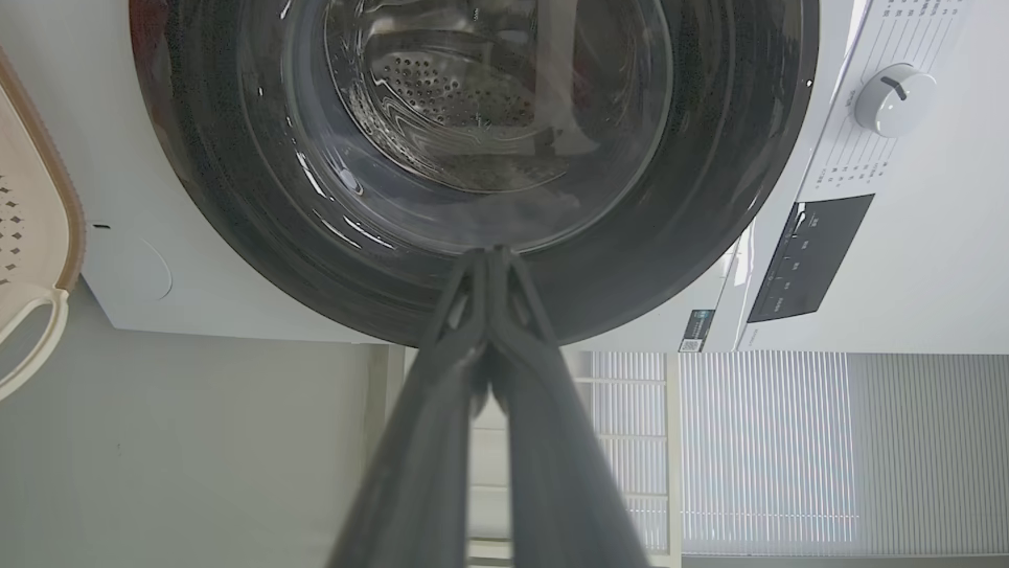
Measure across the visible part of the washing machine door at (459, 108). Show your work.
Physical span: about 49.0 cm
Edge pixels: (147, 108), (805, 108)
Apparent span = 805 - 147 = 658 px
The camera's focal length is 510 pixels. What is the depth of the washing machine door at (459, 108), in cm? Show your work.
Distance from the camera = focal length * physical span / apparent span = 510 * 49.0 / 658 = 38.0 cm
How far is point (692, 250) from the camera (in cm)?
43.5
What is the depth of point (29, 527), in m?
0.530
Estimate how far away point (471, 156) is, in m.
0.488
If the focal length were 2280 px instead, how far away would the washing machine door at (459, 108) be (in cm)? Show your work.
Distance from the camera = focal length * physical span / apparent span = 2280 * 49.0 / 658 = 169.8 cm
